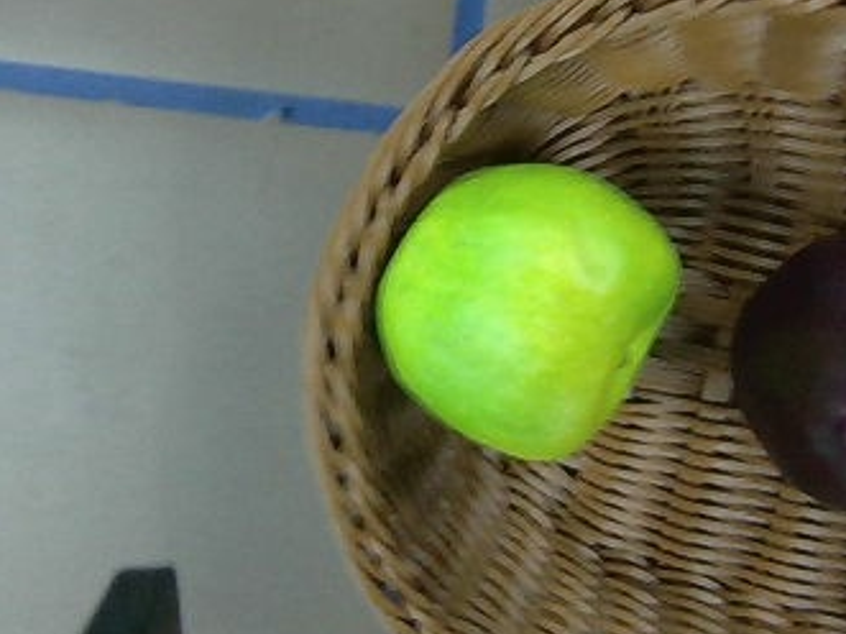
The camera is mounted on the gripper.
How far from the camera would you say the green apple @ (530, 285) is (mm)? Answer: 315 millimeters
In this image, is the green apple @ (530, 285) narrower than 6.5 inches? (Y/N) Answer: Y
